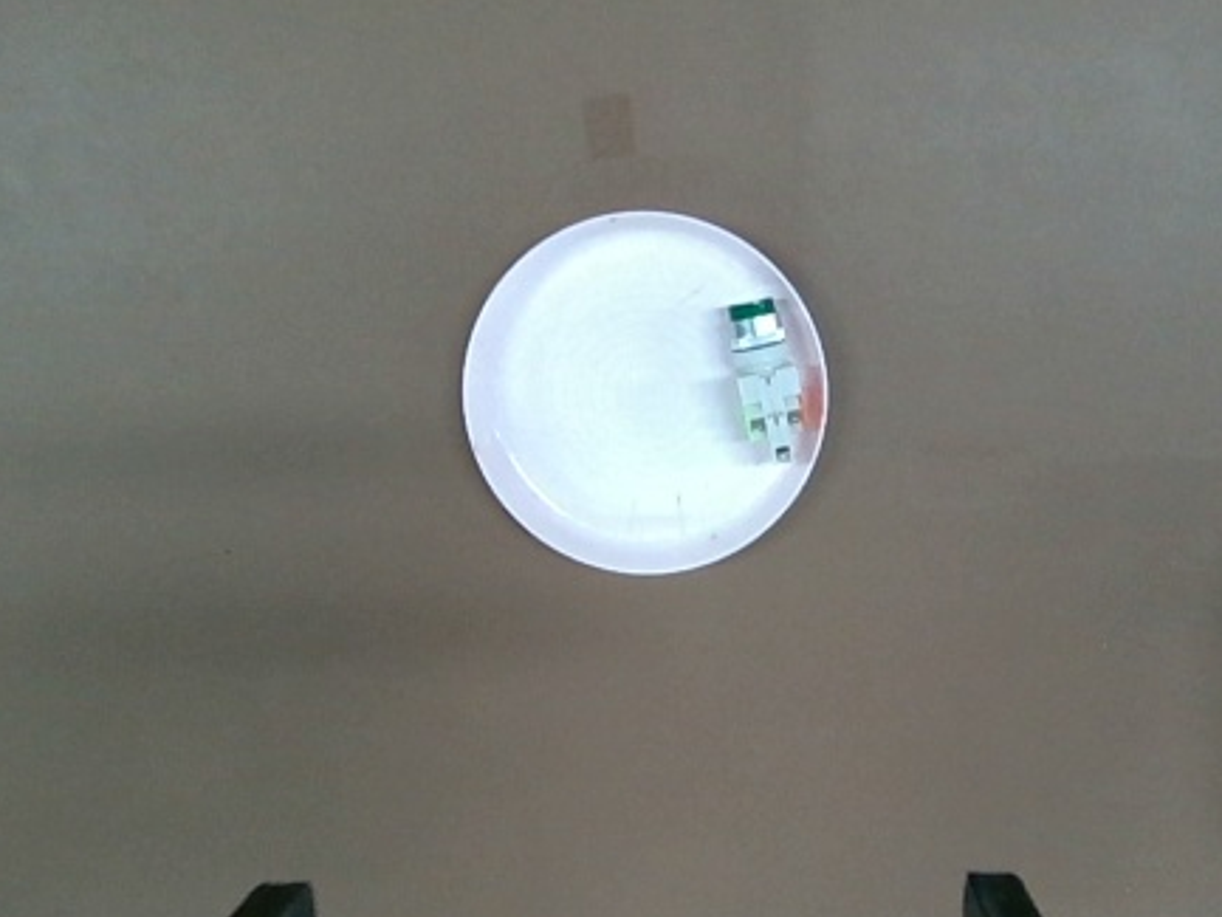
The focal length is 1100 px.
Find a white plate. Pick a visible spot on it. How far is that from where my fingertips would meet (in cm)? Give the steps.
Where the fingertips would meet: at (648, 899), depth ≈ 16.4 cm
White plate: at (611, 444), depth ≈ 57.4 cm
Ahead = object depth − fingertip depth = 57.4 − 16.4 = 41.0 cm
Right of the fingertips ≈ -4.5 cm
Down from the fingertips ≈ -8.4 cm
Distance = √(ahead² + right² + down²) = √(41.0² + (-4.5)² + (-8.4)²) = 42.1 cm
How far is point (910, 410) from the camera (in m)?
0.577
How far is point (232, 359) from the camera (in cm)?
56.3
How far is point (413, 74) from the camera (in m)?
0.537
